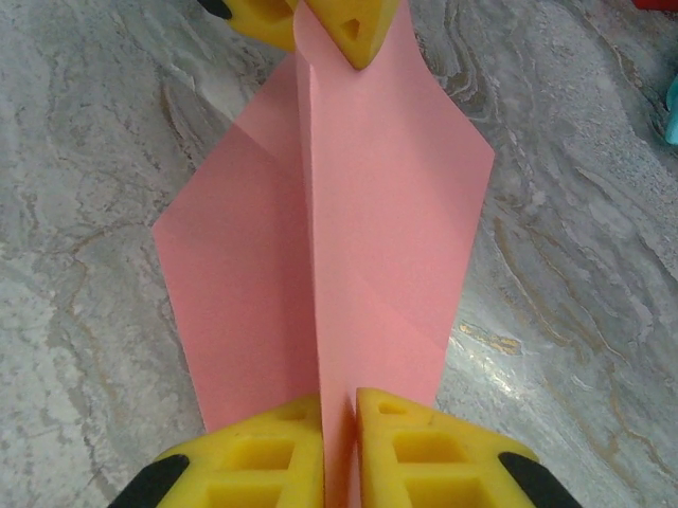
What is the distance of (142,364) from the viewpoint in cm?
10.9

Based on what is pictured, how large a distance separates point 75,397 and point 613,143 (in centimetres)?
24.7

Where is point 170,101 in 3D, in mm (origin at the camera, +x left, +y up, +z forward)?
(60, 54, 145)

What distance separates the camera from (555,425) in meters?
0.134

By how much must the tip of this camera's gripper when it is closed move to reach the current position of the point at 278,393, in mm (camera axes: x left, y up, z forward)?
(18, -2, 17)

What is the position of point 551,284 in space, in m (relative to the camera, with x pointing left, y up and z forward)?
(-0.081, -0.011, 0.158)

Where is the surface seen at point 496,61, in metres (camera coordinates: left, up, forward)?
(-0.079, 0.097, 0.207)

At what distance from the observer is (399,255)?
0.450ft

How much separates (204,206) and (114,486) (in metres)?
0.079

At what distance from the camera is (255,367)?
0.113 m

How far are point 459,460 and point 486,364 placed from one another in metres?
0.074

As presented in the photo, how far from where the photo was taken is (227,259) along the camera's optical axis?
0.409 feet

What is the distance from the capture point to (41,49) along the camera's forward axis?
14.0 centimetres

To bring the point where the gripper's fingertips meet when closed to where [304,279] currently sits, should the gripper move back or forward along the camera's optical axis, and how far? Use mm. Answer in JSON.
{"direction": "forward", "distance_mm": 29}

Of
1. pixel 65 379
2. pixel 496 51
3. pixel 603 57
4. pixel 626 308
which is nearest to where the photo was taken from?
pixel 65 379

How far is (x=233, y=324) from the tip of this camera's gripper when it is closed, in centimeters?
4.2

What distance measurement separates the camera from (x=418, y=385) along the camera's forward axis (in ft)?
0.412

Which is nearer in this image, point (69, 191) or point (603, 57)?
point (69, 191)

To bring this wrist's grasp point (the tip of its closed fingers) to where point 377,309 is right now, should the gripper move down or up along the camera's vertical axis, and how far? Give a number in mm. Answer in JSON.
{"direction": "up", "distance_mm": 19}

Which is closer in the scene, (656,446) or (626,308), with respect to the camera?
(656,446)

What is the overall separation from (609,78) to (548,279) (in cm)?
14.8

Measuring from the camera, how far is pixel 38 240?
0.115m

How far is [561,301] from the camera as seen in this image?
156 millimetres

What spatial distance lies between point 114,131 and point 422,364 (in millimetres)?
124

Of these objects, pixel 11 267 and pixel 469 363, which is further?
pixel 469 363

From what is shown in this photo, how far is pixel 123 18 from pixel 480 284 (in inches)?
6.53

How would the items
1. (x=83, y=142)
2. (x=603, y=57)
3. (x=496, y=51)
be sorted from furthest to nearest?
(x=603, y=57), (x=496, y=51), (x=83, y=142)
